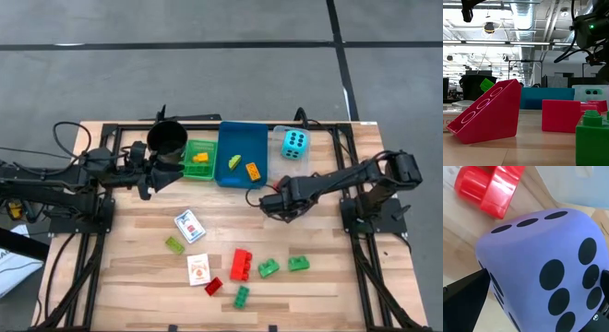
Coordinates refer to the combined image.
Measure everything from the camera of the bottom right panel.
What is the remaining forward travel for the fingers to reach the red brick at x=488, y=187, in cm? Approx. 1.5 centimetres.
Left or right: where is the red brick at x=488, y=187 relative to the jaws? left
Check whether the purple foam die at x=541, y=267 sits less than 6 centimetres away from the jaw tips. yes
